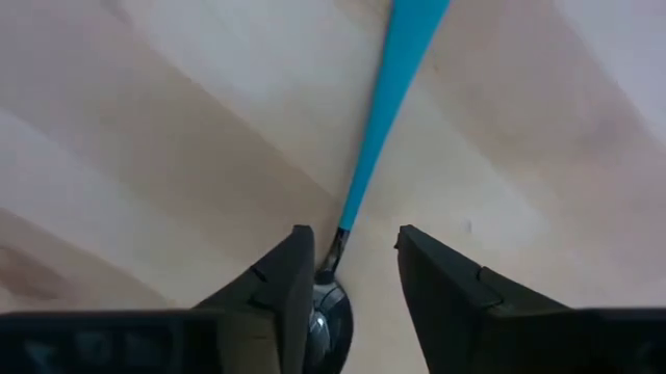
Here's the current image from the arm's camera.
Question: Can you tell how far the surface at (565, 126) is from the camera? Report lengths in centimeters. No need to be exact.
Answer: 12 cm.

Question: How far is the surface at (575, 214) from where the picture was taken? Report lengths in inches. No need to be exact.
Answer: 5 in.

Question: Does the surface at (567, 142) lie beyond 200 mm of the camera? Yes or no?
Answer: No.

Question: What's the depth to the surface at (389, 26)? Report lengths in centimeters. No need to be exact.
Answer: 10 cm.

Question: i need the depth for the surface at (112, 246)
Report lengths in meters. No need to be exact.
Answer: 0.12 m.

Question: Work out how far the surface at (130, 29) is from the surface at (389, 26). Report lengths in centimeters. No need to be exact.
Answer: 8 cm.

